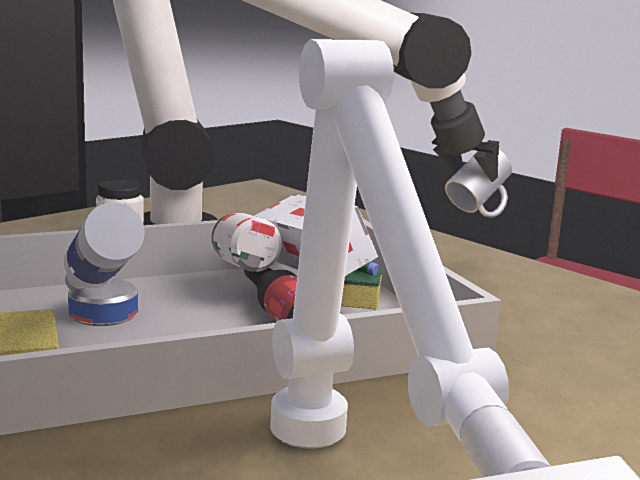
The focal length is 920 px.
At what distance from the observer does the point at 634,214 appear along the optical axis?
5.147 m

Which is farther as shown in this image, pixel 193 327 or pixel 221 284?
pixel 221 284

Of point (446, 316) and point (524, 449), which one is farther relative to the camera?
point (446, 316)

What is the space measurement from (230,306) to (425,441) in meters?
0.393

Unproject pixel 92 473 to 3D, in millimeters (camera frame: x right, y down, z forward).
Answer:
(-201, 206, 809)

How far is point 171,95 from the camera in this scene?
1367mm

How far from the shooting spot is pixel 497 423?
64.8cm

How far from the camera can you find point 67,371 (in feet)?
2.859

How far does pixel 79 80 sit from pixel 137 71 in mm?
1256

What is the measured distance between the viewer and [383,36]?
1.367 meters

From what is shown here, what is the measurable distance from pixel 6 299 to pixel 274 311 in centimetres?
35.7

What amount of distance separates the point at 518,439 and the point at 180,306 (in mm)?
648

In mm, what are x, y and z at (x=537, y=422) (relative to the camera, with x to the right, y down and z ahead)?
(224, 188, 942)

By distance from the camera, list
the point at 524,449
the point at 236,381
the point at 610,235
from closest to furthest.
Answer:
the point at 524,449 < the point at 236,381 < the point at 610,235

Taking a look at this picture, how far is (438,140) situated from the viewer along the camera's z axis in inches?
58.99

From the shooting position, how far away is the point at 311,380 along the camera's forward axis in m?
0.861

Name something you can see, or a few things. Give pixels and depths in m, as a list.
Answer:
- jar (246, 241): 1.164 m
- can (104, 304): 1.104 m

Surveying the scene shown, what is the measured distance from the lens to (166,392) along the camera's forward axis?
3.022 ft
